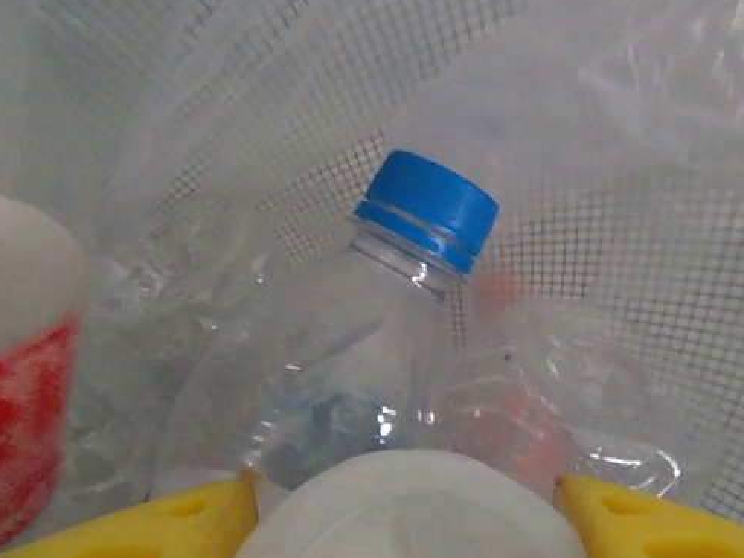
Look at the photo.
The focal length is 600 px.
Would the fingers be to the right of the blue-capped bottle near (319, 377) in this picture?
Yes
To get the blue-capped bottle near (319, 377) to the blue cap near (421, 202), which way does it have to go in the frame: down or up?
Up
Will moving the gripper forward by 10 centimetres overshoot the blue cap near (421, 202) at the fingertips?
Yes
